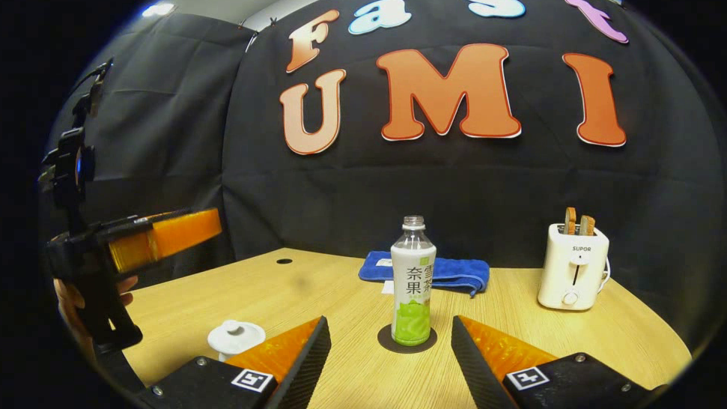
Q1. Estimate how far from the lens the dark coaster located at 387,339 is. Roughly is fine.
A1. Roughly 30cm from the viewpoint.

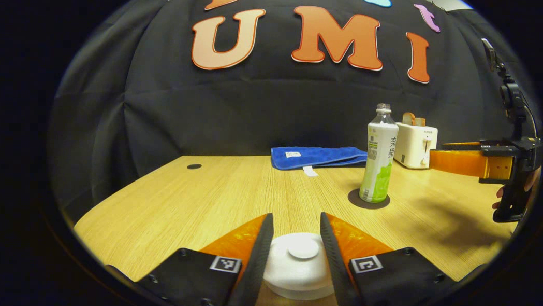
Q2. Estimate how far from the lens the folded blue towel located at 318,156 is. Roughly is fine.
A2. Roughly 57cm from the viewpoint.

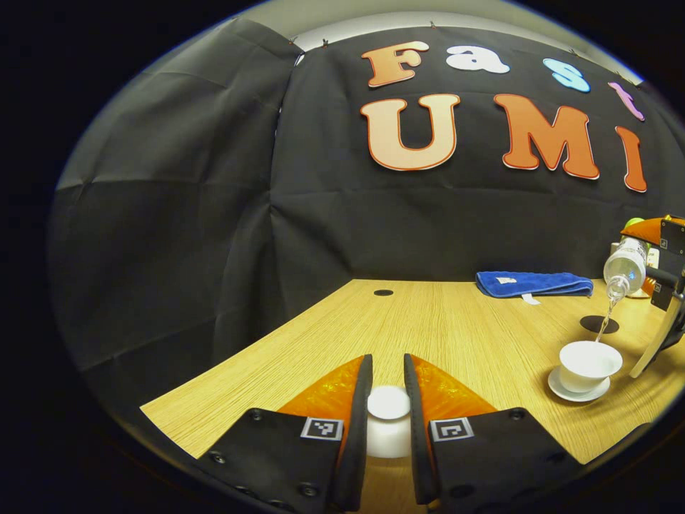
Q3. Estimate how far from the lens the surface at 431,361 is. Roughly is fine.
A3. Roughly 28cm from the viewpoint.

